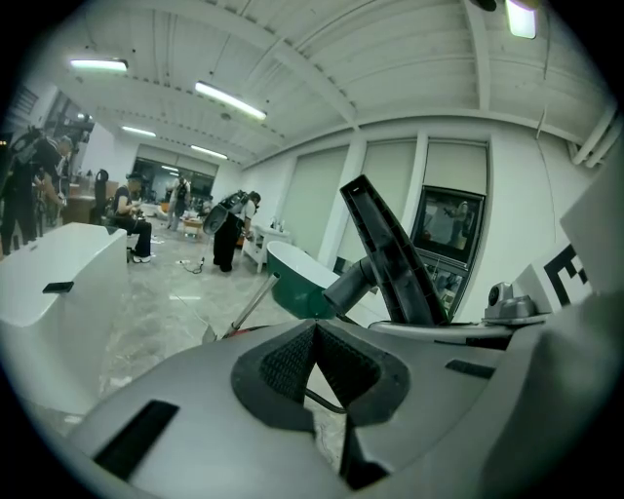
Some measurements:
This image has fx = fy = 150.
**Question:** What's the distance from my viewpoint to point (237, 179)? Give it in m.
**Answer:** About 4.57 m from the camera.

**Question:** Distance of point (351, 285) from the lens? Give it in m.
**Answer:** 0.15 m.

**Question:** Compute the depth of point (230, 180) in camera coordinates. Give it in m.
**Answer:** Roughly 4.45 m from the viewpoint.

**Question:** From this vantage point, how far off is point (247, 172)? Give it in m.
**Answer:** 4.97 m, roughly.

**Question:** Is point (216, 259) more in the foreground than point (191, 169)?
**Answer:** Yes

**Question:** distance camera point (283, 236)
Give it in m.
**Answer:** Roughly 2.64 m from the viewpoint.

